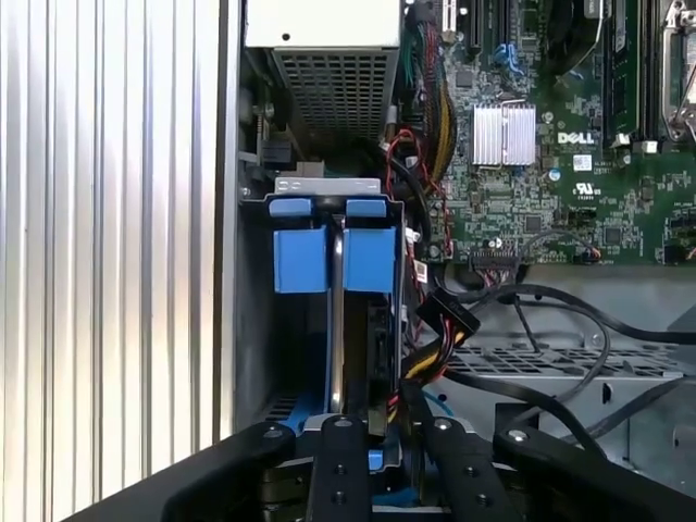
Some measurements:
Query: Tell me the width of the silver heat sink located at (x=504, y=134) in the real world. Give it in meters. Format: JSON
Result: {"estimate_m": 0.045}
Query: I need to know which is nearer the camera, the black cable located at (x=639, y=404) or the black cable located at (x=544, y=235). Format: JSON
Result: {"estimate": "black cable located at (x=639, y=404)"}
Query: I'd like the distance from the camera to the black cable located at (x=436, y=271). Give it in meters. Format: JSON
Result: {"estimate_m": 0.318}
